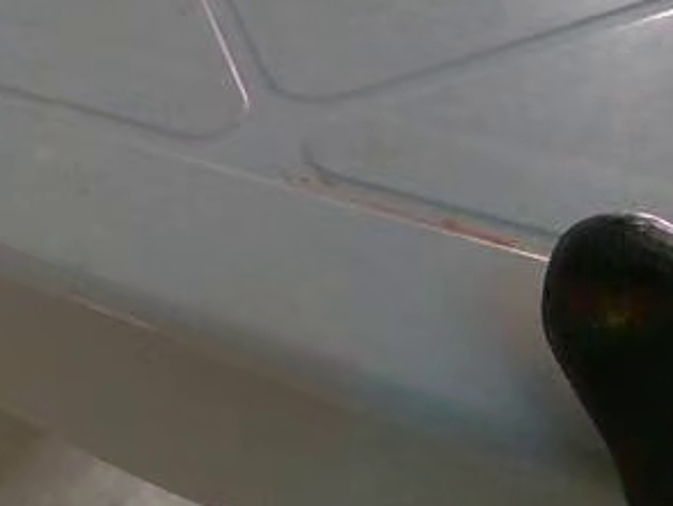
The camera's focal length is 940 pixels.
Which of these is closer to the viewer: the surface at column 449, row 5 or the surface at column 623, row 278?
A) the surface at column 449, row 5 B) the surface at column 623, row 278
B
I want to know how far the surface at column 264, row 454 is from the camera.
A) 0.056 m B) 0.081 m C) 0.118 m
C
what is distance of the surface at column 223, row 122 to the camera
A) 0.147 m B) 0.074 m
A
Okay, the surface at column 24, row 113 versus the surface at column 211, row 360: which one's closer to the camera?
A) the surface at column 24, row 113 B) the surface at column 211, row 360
B
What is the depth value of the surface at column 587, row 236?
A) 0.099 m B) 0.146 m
A
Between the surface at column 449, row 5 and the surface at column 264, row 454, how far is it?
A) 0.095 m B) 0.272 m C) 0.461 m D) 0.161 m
A
